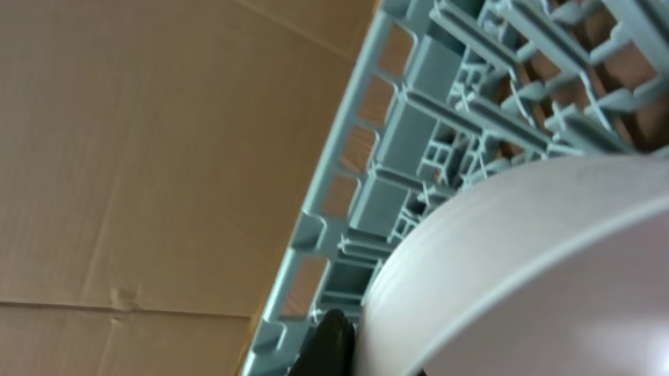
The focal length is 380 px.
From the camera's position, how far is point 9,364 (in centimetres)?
42.1

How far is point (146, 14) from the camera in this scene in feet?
1.222

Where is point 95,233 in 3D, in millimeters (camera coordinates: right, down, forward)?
(-258, 50, 415)

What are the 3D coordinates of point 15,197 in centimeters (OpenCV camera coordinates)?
(-30.7, 1.0, 37.4)

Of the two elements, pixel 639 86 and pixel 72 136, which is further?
pixel 72 136

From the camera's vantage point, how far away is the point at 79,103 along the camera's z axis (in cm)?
37.2

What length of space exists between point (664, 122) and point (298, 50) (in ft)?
1.183

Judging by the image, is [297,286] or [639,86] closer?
[639,86]

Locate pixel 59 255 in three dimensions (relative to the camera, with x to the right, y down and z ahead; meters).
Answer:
(-0.290, 0.072, 0.407)

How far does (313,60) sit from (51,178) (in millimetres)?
302

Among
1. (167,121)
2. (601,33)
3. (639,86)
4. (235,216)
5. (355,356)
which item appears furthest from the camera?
(235,216)

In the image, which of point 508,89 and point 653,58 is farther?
point 508,89

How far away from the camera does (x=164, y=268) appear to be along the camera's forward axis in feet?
1.513

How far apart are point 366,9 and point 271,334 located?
0.387 m

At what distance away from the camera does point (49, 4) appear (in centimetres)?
34.0

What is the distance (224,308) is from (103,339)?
14.1 centimetres

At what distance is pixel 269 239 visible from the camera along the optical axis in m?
0.510

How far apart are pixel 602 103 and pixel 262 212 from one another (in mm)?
387

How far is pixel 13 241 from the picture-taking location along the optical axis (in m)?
0.385

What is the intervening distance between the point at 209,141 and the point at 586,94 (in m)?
0.365

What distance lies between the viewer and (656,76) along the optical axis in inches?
7.37

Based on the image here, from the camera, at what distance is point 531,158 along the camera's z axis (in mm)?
234

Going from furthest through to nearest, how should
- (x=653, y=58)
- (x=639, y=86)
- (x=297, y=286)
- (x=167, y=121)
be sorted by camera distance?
(x=167, y=121)
(x=297, y=286)
(x=639, y=86)
(x=653, y=58)
